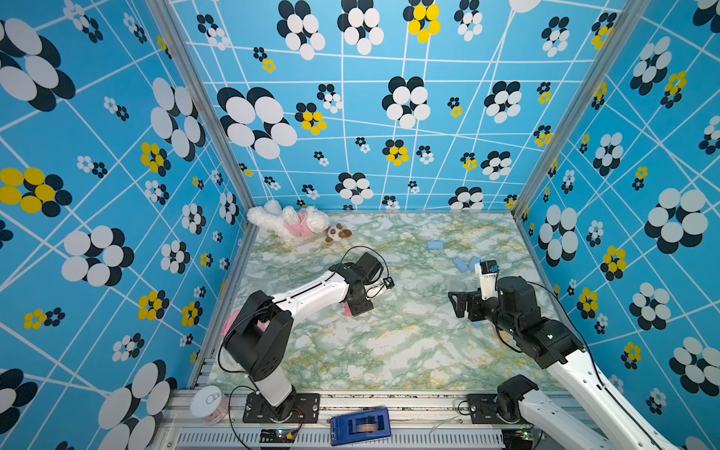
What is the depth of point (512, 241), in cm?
111.8
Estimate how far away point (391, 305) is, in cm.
94.8
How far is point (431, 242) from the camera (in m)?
1.111
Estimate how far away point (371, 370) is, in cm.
81.8
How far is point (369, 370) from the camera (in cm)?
81.8
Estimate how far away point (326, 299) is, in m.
0.572
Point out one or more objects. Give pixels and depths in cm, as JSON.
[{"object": "white pink plush toy", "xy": [288, 223], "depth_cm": 103.6}, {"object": "small brown white plush dog", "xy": [336, 233], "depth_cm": 111.2}]
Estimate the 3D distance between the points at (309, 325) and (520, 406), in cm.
61.5
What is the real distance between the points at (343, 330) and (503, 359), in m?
0.497
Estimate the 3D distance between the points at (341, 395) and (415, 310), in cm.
34.7
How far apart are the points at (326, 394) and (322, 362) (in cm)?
8.6
